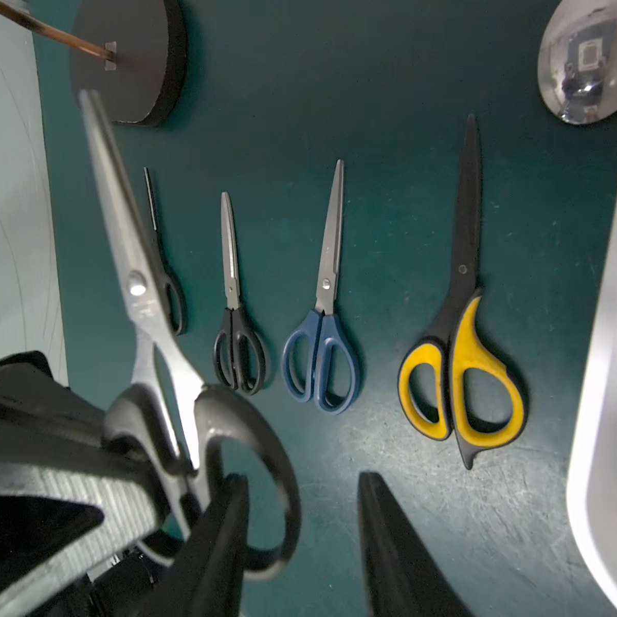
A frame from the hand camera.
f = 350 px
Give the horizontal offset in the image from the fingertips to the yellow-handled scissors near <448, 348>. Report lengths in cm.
right: 9.0
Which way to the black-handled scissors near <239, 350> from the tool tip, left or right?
left
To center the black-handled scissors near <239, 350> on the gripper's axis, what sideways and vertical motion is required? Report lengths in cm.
left: 4.9 and down: 8.5
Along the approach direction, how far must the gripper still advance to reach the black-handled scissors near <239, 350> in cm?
19.6
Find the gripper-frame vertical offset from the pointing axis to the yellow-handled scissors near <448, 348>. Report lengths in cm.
down: 2.6
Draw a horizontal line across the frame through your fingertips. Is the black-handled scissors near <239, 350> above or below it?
above
